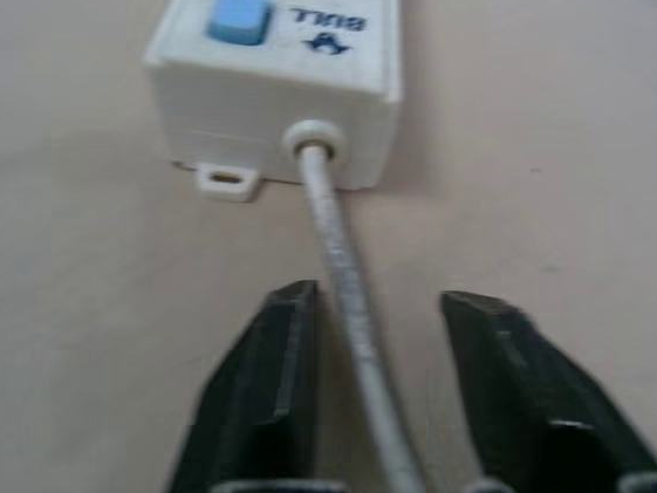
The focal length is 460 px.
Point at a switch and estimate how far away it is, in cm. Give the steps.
Pixel: (240, 15)
Edge pixels: (213, 8), (268, 22)
Size in pixels = sqrt((268 - 213)**2 + (22 - 8)**2) = 57 px
Actual size ~ 1.4 cm
Distance from the camera = focal length * actual size / size in pixels = 460 * 1.4 / 57 = 11.3 cm
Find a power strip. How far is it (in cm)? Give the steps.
Pixel: (266, 63)
Edge pixels: (154, 88), (401, 88)
Size in pixels = 401 - 154 = 247 px
Actual size ~ 6.0 cm
Distance from the camera = focal length * actual size / size in pixels = 460 * 6.0 / 247 = 11.2 cm
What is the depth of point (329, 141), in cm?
11.9
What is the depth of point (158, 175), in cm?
12.9
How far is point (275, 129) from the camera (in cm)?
11.8
